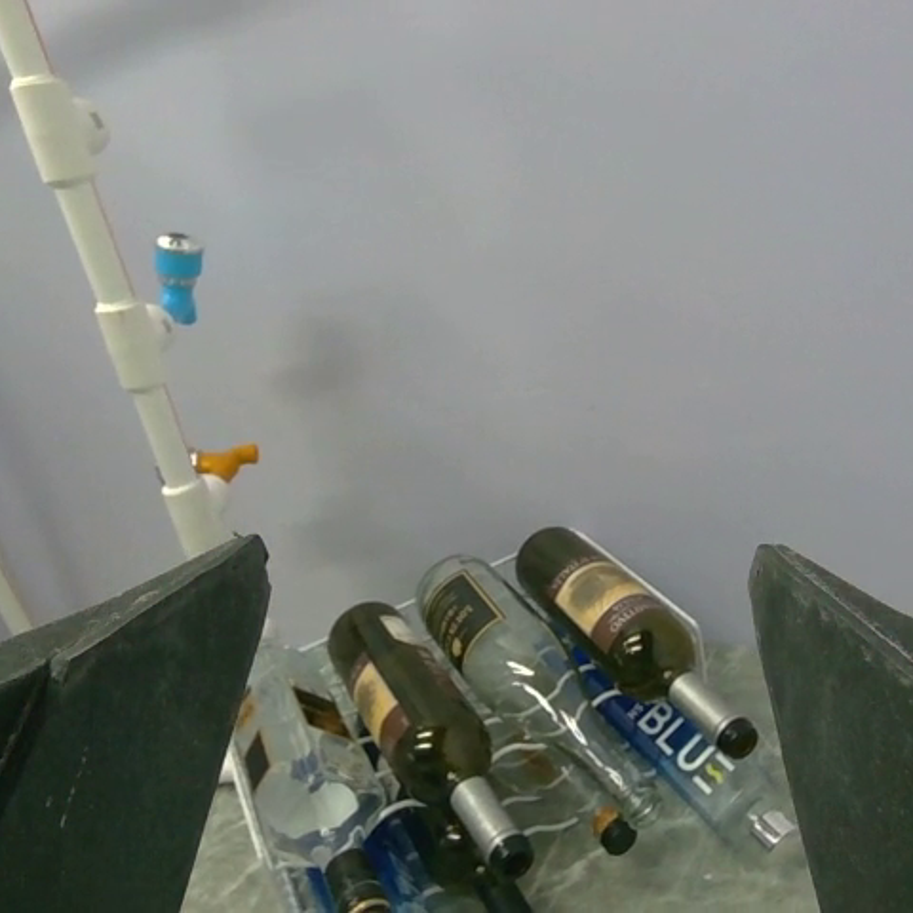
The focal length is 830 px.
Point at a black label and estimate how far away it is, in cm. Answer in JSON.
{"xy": [463, 613], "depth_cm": 68.7}
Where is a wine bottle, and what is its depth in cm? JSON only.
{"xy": [423, 723], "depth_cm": 59.4}
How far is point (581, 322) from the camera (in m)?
0.75
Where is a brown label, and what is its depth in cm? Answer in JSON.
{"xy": [602, 598], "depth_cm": 67.6}
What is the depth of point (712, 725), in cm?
58.0
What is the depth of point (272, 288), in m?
0.80
